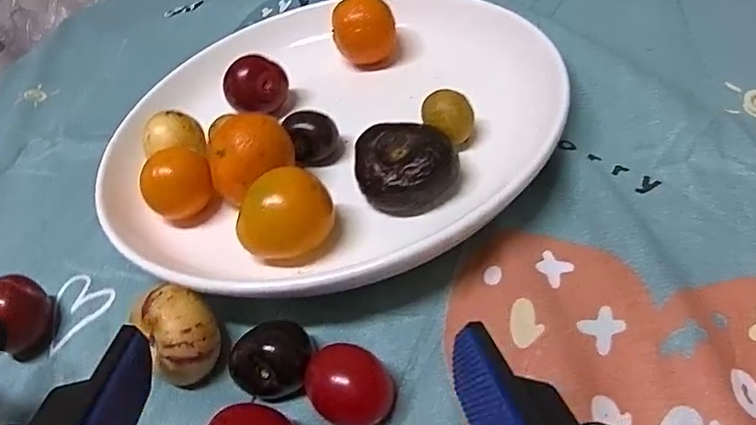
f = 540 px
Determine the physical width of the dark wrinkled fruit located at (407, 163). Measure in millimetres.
around 46mm

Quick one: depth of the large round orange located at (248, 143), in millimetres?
around 242mm

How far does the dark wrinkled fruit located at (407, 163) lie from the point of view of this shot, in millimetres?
around 222mm

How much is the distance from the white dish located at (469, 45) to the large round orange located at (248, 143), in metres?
around 0.154m

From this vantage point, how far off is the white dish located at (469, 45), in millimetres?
around 302mm

